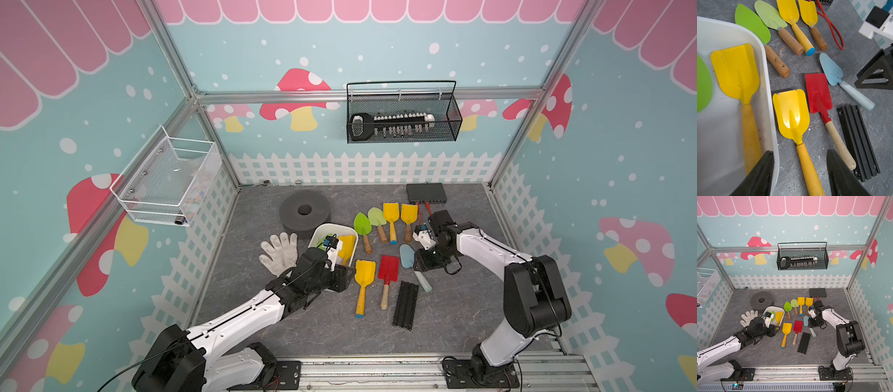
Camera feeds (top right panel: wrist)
Input: Quick one: the spot at [787, 102] or the red shovel @ [818, 92], which is farther out from the camera?
Output: The red shovel @ [818, 92] is the farther one.
Input: Quick one: the spot at [707, 87] or the spot at [784, 8], which is farther out from the camera?
Output: The spot at [784, 8] is the farther one.
Input: Quick one: the spot at [710, 105] or the spot at [826, 103], which is farther out from the camera?
Output: The spot at [826, 103] is the farther one.
Input: Find out if the spot at [769, 66] is farther than 100 millimetres from the camera
(yes/no)
Output: yes
Input: I'd like to know the distance between the red shovel @ [818, 92] and the spot at [769, 66]. (in mm)
Output: ~130 millimetres
Input: How far is the spot at [826, 103] away from the spot at [784, 8]? (in mm)
Output: Straight line: 283 millimetres.
Input: how far the spot at [707, 87] from the spot at [787, 102]
(in mm)
Output: roughly 134 millimetres
